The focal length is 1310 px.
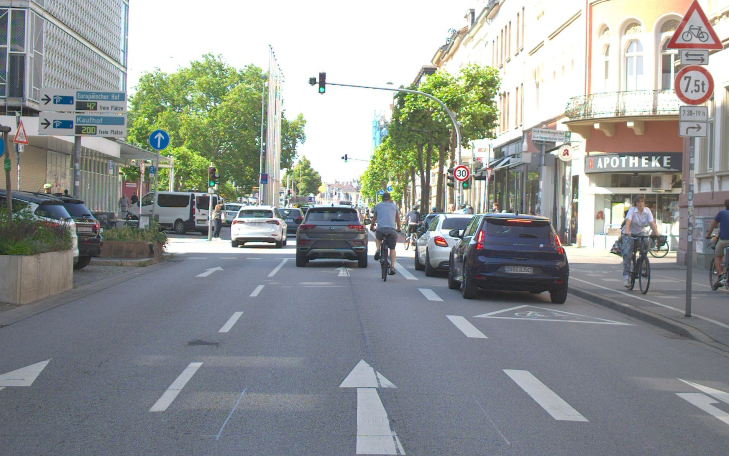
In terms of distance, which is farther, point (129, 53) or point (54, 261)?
point (129, 53)

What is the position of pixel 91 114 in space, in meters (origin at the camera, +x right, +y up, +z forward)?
(-6.67, 2.75, 32.10)

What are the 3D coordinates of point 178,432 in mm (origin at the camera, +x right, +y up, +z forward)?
(-1254, -1374, 8870)

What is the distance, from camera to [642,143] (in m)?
49.5

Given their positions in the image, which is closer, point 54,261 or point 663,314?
point 663,314

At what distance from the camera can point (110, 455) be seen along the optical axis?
8082 millimetres

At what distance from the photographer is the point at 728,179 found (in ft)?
113

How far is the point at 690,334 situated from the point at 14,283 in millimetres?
9794

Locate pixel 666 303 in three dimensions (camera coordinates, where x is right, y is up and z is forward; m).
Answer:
(5.06, -1.25, 22.01)

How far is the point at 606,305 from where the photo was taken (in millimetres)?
22571

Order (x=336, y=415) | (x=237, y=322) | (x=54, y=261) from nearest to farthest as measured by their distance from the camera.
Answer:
(x=336, y=415)
(x=237, y=322)
(x=54, y=261)

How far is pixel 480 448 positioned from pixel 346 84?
4419 cm

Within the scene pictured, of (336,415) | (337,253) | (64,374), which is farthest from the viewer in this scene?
(337,253)

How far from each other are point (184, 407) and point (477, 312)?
10.2 metres

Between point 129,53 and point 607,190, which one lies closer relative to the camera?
point 607,190

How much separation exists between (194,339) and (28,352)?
210cm

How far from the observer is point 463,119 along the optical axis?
181ft

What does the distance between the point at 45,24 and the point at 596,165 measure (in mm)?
24059

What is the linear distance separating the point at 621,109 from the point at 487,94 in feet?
21.2

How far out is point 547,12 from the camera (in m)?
66.5

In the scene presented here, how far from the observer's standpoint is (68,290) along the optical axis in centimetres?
2198

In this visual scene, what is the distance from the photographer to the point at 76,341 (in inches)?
580

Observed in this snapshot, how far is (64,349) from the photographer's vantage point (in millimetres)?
13950
